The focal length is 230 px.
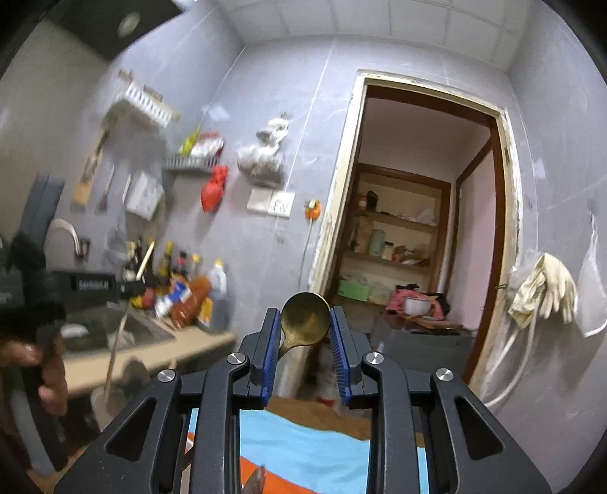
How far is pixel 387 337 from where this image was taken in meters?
1.070

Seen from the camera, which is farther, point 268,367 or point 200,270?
point 200,270

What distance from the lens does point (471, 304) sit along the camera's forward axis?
3.636 feet

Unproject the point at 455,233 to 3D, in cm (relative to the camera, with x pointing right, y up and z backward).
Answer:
(128.5, 15.9, -163.1)

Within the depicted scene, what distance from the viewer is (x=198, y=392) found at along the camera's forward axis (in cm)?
6.4

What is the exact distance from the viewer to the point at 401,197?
2.035 metres

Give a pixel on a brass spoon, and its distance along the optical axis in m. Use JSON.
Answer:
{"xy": [305, 319], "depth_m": 0.120}

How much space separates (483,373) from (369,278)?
147.0cm

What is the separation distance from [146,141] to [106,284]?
93.9 centimetres

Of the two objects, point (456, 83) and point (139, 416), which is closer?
point (139, 416)

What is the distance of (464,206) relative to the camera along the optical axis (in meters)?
1.497

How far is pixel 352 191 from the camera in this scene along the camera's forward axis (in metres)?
2.022

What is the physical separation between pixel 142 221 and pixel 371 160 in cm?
194.3

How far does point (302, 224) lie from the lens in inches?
31.27

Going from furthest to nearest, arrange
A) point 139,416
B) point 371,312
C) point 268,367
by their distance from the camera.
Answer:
point 371,312
point 268,367
point 139,416

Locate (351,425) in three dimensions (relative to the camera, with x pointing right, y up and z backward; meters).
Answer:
(0.101, -0.349, -0.371)

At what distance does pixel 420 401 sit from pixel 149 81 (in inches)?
45.68

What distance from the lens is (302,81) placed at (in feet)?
2.865
